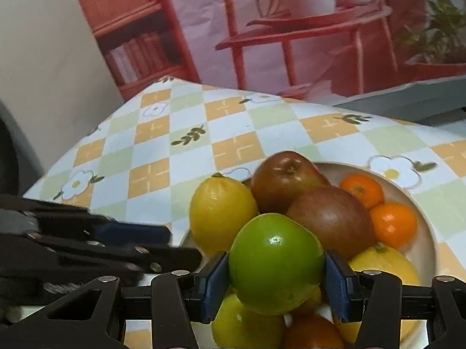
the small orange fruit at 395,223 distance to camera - 23 centimetres
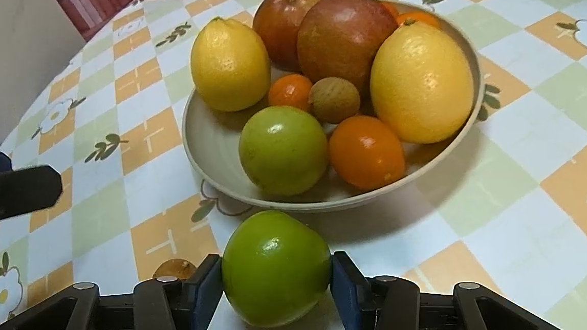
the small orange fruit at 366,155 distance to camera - 18 centimetres
